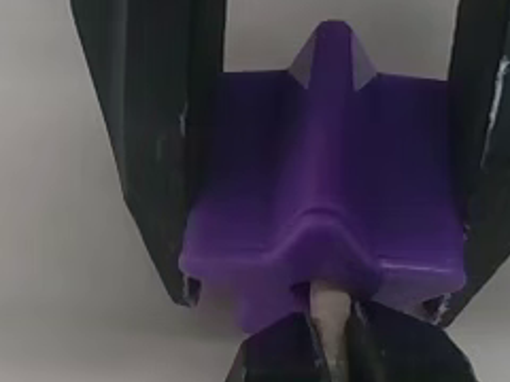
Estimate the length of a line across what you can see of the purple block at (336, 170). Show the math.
Actual span ~ 2.7 cm
Endpoints: (204, 186), (446, 157)
Span in pixels = sqrt((446 - 204)**2 + (186 - 157)**2) = 244 px
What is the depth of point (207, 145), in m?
0.093
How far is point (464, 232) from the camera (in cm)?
9.2
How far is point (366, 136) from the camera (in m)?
0.094
